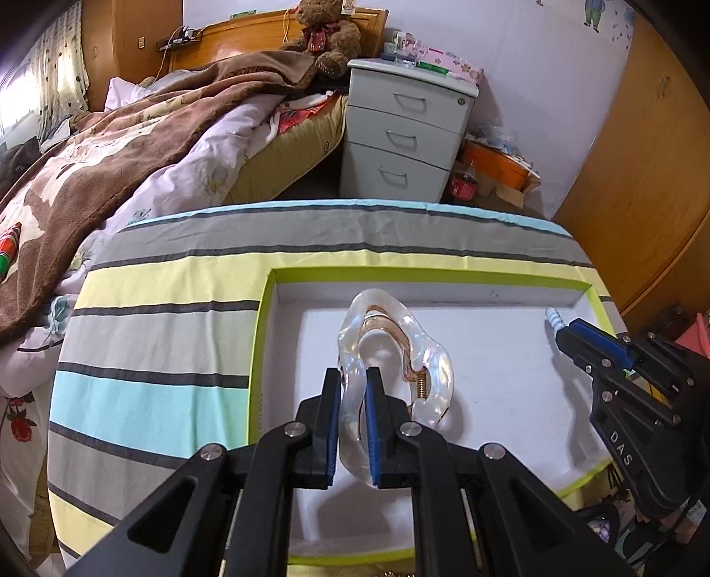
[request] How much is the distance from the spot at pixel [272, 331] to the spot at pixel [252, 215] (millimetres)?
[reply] 126 mm
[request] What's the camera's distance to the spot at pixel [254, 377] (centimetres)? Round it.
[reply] 12 cm
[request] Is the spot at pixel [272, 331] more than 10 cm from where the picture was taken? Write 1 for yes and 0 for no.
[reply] 1
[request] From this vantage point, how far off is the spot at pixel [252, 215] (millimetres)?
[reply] 221 mm
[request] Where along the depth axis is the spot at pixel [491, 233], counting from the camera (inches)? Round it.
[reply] 10 in
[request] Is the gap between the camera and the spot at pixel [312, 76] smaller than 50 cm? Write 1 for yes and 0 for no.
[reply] 0
